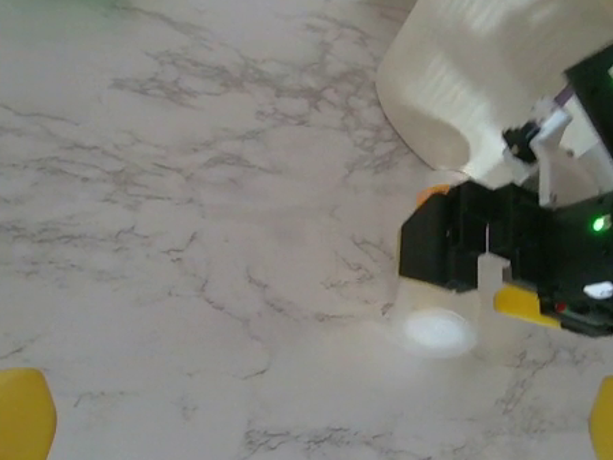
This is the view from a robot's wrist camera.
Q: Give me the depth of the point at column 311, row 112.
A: about 49.1 centimeters
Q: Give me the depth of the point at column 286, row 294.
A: about 35.8 centimeters
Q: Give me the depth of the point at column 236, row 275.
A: about 34.9 centimeters
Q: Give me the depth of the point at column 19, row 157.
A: about 32.7 centimeters
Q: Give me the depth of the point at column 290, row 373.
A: about 32.5 centimeters
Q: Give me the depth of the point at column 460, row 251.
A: about 30.6 centimeters
